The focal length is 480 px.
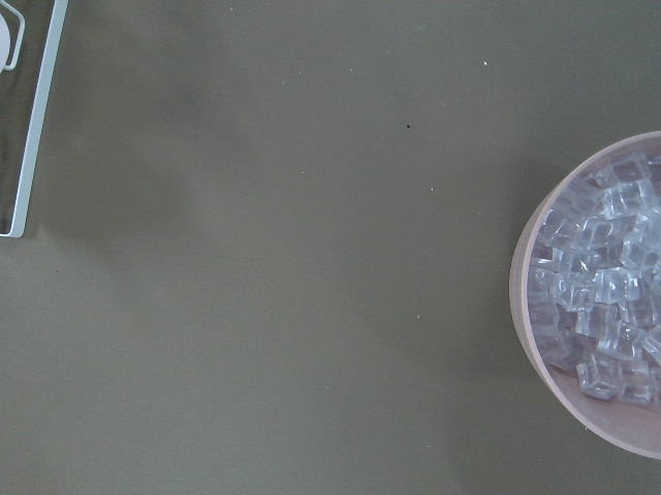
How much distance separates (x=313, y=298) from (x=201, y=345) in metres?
0.09

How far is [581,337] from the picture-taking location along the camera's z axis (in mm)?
339

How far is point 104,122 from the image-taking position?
0.38 metres

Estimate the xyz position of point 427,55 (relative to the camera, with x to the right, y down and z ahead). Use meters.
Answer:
(0.077, -0.157, 0.385)

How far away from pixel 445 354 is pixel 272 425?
14.5 cm

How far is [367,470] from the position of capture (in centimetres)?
37.0

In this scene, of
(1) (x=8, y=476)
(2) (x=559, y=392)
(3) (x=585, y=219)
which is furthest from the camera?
(1) (x=8, y=476)

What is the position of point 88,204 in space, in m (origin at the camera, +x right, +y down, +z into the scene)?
(-0.190, -0.036, 0.375)

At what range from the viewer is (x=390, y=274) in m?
0.38

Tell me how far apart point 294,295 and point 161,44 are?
0.741ft

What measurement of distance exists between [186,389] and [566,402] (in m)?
0.27

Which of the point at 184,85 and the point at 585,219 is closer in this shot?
the point at 585,219

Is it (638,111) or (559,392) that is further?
(638,111)

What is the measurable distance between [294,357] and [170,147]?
0.19m

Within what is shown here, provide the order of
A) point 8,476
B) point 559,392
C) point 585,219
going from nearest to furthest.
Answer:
point 559,392 < point 585,219 < point 8,476

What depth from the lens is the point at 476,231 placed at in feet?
1.25

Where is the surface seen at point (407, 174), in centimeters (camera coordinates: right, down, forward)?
(6.1, -6.0, 38.1)

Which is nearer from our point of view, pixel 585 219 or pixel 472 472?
pixel 585 219

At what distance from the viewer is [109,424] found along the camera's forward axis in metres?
0.37

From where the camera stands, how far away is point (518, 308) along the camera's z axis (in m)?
0.30

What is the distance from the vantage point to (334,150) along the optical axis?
380 millimetres

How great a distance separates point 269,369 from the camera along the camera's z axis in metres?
0.37

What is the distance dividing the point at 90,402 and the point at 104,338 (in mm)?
50
